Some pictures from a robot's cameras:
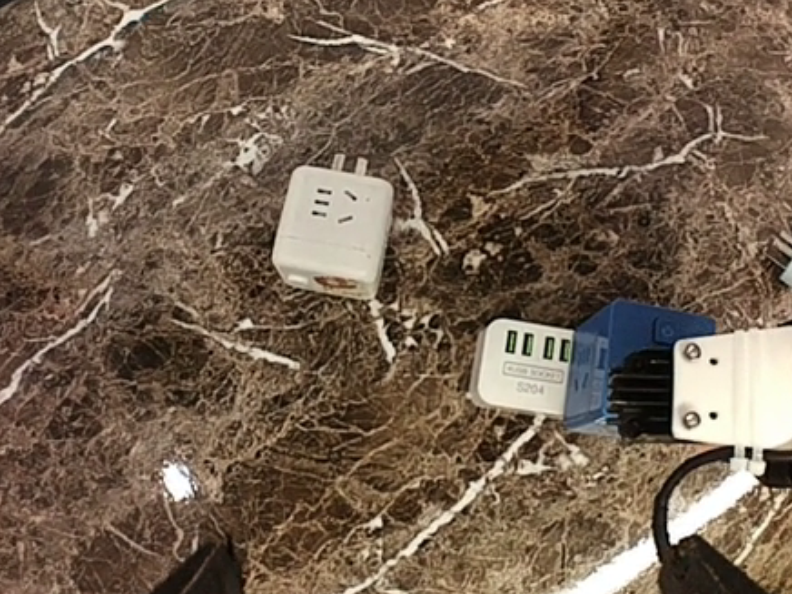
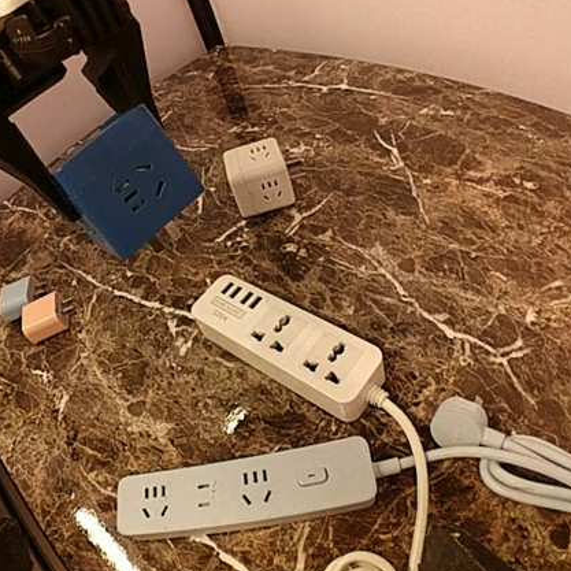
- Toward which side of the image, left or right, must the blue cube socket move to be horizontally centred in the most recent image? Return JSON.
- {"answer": "right"}
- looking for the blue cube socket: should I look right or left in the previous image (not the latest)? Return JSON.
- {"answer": "right"}
